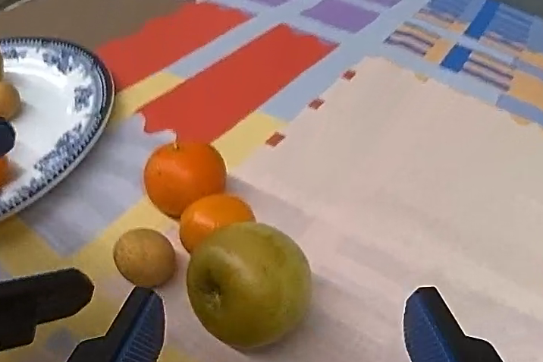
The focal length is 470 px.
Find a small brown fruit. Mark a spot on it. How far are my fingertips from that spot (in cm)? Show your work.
Where the fingertips would meet: at (288, 298), depth ≈ 12.9 cm
Small brown fruit: at (145, 256), depth ≈ 18.9 cm
Forward = object depth − fingertip depth = 18.9 − 12.9 = 6.0 cm
Right of the fingertips ≈ -6.0 cm
Down from the fingertips ≈ 0.0 cm
Total distance = √(forward² + right² + down²) = √(6.0² + (-6.0)² + 0.0²) = 8.5 cm
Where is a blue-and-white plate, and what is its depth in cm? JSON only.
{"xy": [65, 133], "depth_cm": 26.3}
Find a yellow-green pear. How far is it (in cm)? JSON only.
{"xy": [249, 284], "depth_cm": 16.0}
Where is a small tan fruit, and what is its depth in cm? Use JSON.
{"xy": [2, 100], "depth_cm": 26.6}
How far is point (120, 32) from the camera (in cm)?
38.1
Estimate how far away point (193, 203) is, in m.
0.209
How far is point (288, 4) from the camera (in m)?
0.443
